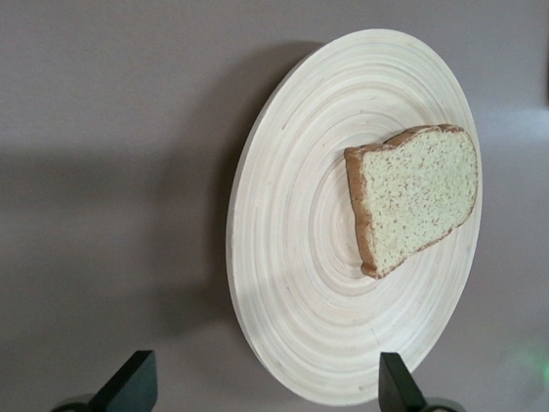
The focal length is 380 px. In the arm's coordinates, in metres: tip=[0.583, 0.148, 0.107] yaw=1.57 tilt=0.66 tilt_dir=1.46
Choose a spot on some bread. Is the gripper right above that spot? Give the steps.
Bread: pixel (416, 198)
Spot straight below the gripper: (172, 305)
Gap right in the image ≈ 0.217 m
Gap up in the image ≈ 0.061 m
Image right, in the arm's axes = (cos(yaw), sin(yaw)) = (cos(1.57), sin(1.57)) = (0.001, 1.000)
Image up, in the arm's axes = (-sin(yaw), cos(yaw)) = (-1.000, 0.001)
Move = gap right × image right + gap up × image up = 0.217 × (0.001, 1.000) + 0.061 × (-1.000, 0.001) = (-0.061, 0.217) m
Target = tip + move = (0.583, 0.148) + (-0.061, 0.217) = (0.522, 0.365) m
Length of the move = √((-0.061)² + 0.217²) = 0.225 m
Lined up (within 0.02 m)? 0.225 ≥ 0.02, so no
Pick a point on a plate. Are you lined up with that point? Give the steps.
Plate: pixel (297, 248)
Spot straight below the gripper: (172, 305)
Gap right in the image ≈ 0.093 m
Gap up in the image ≈ 0.029 m
Image right, in the arm's axes = (cos(yaw), sin(yaw)) = (cos(1.57), sin(1.57)) = (0.001, 1.000)
Image up, in the arm's axes = (-sin(yaw), cos(yaw)) = (-1.000, 0.001)
Move = gap right × image right + gap up × image up = 0.093 × (0.001, 1.000) + 0.029 × (-1.000, 0.001) = (-0.029, 0.093) m
Target = tip + move = (0.583, 0.148) + (-0.029, 0.093) = (0.554, 0.241) m
Length of the move = √((-0.029)² + 0.093²) = 0.097 m
Lined up (within 0.02 m)? 0.097 ≥ 0.02, so no
